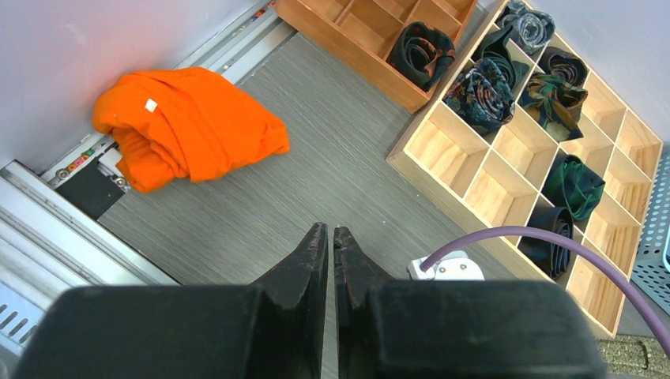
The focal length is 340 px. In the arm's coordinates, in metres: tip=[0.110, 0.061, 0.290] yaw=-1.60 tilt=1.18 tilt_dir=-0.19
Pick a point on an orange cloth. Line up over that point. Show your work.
Orange cloth: pixel (185, 122)
Going straight down, the gripper lands at: (248, 267)
Offset right in the image ~ -0.083 m
Offset up in the image ~ 0.142 m
Image right, in the arm's axes = (cos(yaw), sin(yaw)) = (cos(-1.60), sin(-1.60)) = (-0.029, -1.000)
Image up, in the arm's axes = (-sin(yaw), cos(yaw)) = (1.000, -0.029)
Move = offset right * image right + offset up * image up = -0.083 * (-0.029, -1.000) + 0.142 * (1.000, -0.029) = (0.144, 0.079) m
Target = tip + move = (0.110, 0.061) + (0.144, 0.079) = (0.254, 0.140) m
Distance to move = sqrt(0.144**2 + 0.079**2) = 0.164 m
Lined up already (within 0.02 m)? 0.164 >= 0.02, so no
